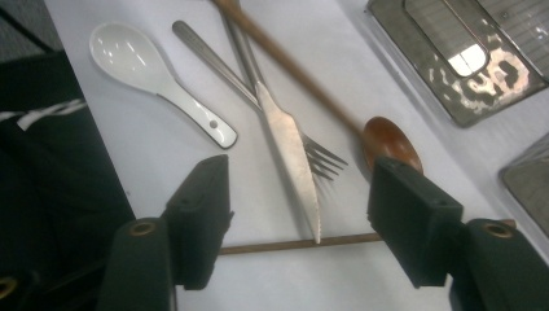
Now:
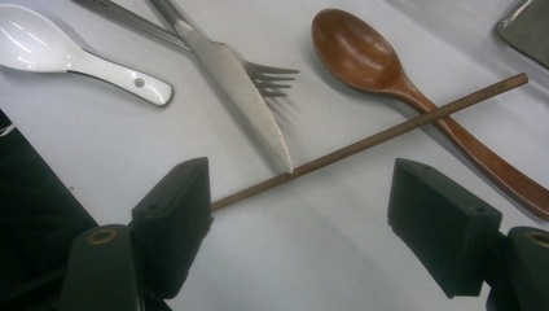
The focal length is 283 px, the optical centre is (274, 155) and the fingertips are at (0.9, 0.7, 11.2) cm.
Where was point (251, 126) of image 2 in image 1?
[296, 192]
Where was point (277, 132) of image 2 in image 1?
[315, 206]
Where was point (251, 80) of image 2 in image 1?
[305, 154]
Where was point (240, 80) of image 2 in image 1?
[296, 152]
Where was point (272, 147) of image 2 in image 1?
[308, 216]
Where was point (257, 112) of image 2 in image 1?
[303, 183]
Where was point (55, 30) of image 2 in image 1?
[157, 57]
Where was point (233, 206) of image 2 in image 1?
[260, 253]
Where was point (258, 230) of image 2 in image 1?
[275, 279]
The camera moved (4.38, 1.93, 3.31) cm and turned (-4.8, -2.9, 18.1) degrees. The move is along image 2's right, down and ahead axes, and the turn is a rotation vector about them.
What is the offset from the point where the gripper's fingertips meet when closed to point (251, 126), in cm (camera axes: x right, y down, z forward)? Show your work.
In image 1: (296, 192)
Lens distortion: small
Corrected for the turn = (296, 192) rotated by (4.8, 2.9, -18.1) degrees = (317, 158)
Parallax in x = 317 - 251 = 66 px
Pixels from centre = 317 - 274 = 43 px
Depth = (focal length × move right - pixels from centre × move ahead) / parallax = (283 × 4.38 - 43 × 3.31) / 66 = (1239.54 - 142.33) / 66 = 1097.21 / 66 = 16.6 cm
Right of the camera = (x - centre x) × depth / focal length = (251 - 274) × 16.6 / 283 = -1.3 cm
Down from the camera = (y - centre y) × depth / focal length = (126 - 155) × 16.6 / 283 = -1.7 cm
From the fingertips = (right, down, depth) - fingertips = (-1.3, -1.7, 16.6) - (0.9, 0.7, 11.2) = (-2.2, -2.4, 5.4) cm
Between the fingers? no
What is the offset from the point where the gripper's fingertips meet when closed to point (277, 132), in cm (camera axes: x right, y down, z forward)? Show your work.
In image 1: (315, 206)
Lens distortion: small
Corrected for the turn = (315, 206) rotated by (4.8, 2.9, -18.1) degrees = (339, 165)
Parallax in x = 339 - 277 = 62 px
Pixels from centre = 339 - 274 = 65 px
Depth = (focal length × move right - pixels from centre × move ahead) / parallax = (283 × 4.38 - 65 × 3.31) / 62 = (1239.54 - 215.15) / 62 = 1024.39 / 62 = 16.5 cm
Right of the camera = (x - centre x) × depth / focal length = (277 - 274) × 16.5 / 283 = 0.2 cm
Down from the camera = (y - centre y) × depth / focal length = (132 - 155) × 16.5 / 283 = -1.3 cm
From the fingertips = (right, down, depth) - fingertips = (0.2, -1.3, 16.5) - (0.9, 0.7, 11.2) = (-0.7, -2.0, 5.3) cm
Between the fingers? no
